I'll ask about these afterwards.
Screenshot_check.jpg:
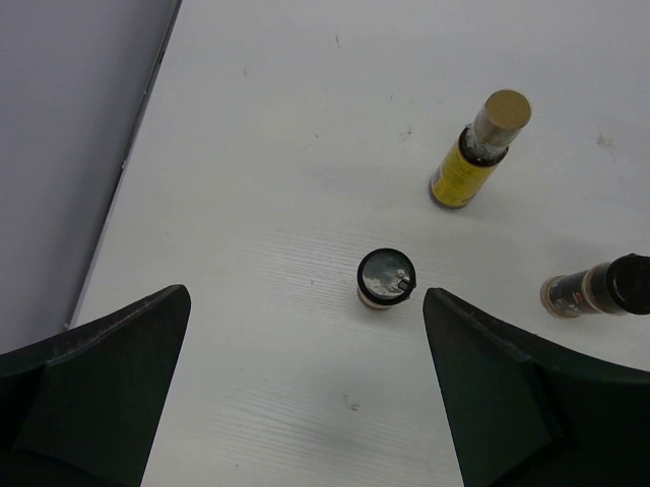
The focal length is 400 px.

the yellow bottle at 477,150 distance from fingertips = 19.3 cm.
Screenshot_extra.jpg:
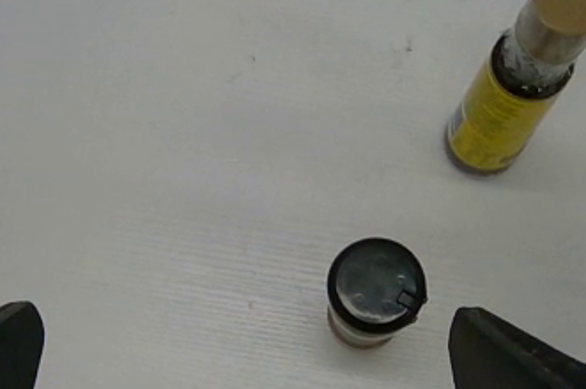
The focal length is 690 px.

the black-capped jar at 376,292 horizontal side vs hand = Right.
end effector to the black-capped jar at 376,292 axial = 8.1 cm.
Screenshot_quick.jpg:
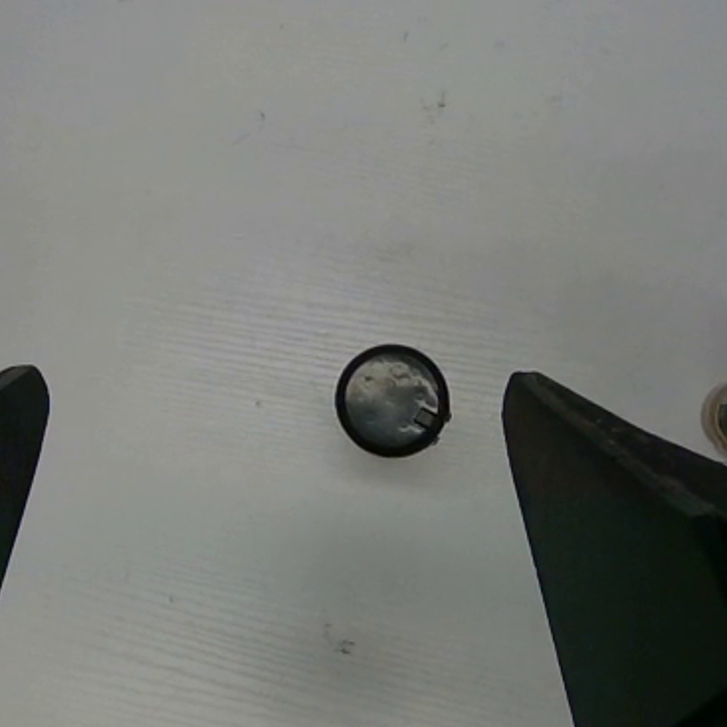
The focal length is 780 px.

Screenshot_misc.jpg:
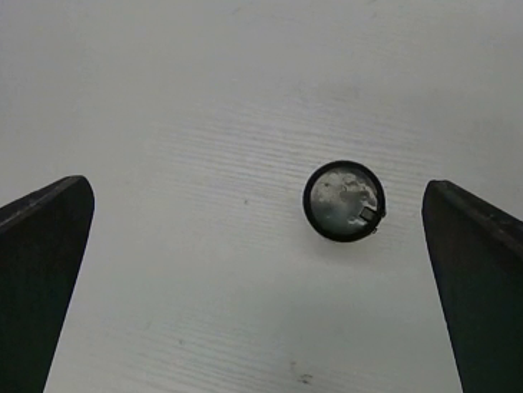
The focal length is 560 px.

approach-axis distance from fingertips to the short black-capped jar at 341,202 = 6.4 cm.
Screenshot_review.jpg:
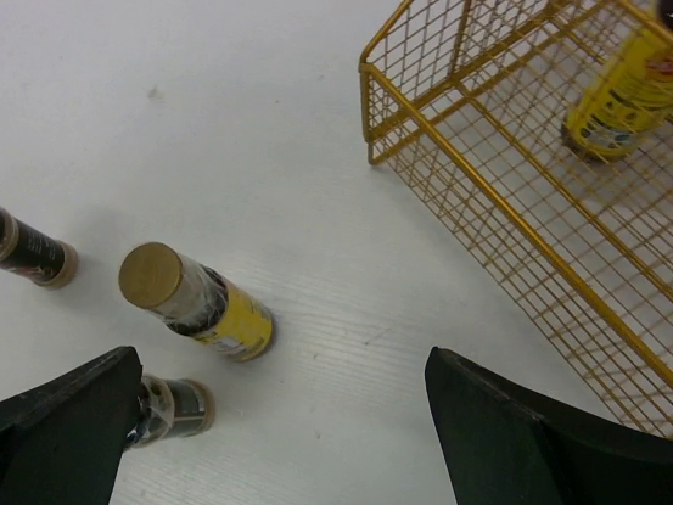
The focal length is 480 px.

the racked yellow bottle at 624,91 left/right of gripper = Right.
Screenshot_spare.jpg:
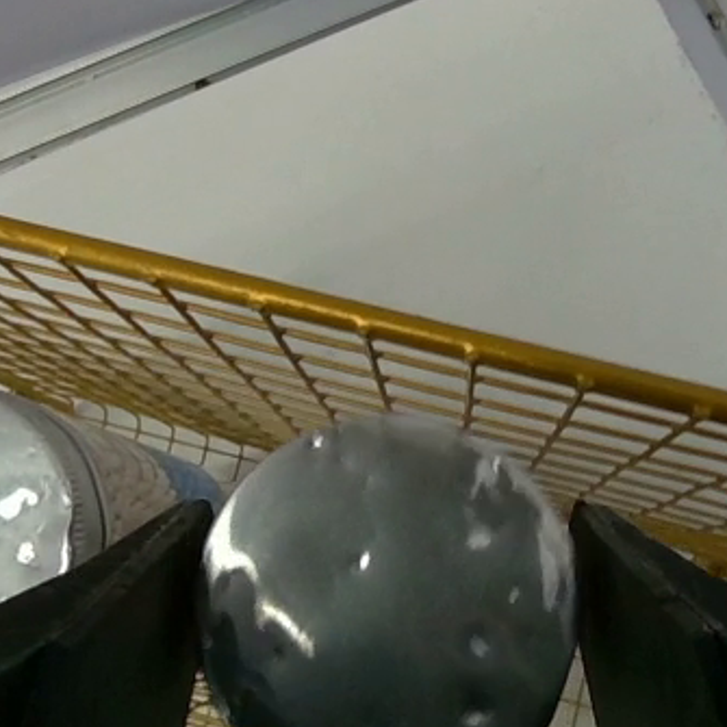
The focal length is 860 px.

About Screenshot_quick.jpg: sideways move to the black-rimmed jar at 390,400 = Right: 3.6 cm.
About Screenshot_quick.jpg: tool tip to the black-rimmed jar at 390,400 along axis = 6.4 cm.
